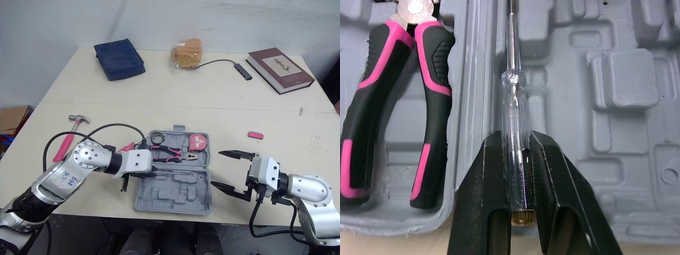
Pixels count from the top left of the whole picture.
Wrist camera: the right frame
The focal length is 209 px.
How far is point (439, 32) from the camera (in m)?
0.110
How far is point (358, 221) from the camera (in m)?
0.090
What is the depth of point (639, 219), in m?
0.104
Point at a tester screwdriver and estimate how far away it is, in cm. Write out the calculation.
Position in the image: (514, 100)
Endpoints: (501, 113), (528, 112)
Apparent span = √((528 − 501)² + (113 − 112)²) = 27 px
Real span ≈ 1.2 cm
Distance = focal length × real span ÷ apparent span = 209 × 1.2 ÷ 27 = 9.3 cm
